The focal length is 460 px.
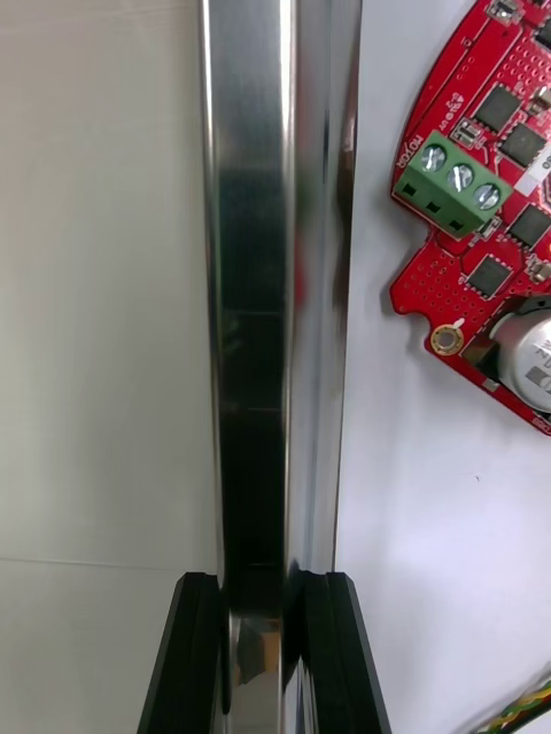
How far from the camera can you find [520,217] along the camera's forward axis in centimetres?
7.9

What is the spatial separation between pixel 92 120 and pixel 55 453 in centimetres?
7.7

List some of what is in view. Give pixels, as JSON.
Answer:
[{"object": "metal tray", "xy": [260, 344]}]

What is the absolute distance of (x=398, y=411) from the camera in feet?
0.328

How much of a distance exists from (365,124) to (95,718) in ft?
0.625

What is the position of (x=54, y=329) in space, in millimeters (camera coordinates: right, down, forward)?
(-48, -8, 102)

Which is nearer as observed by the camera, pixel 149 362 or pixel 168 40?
pixel 168 40

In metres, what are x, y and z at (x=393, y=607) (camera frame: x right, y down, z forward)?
(0.034, 0.064, 0.119)

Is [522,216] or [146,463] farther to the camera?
[146,463]

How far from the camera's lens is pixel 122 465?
113mm

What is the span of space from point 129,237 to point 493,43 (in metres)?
0.074

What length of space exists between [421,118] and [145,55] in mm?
51

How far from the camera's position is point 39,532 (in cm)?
12.3

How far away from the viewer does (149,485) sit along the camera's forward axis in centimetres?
11.5

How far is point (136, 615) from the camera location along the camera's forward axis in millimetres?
131

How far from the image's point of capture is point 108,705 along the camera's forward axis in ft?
0.481

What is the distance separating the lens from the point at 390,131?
0.082 meters

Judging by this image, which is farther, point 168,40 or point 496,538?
point 496,538
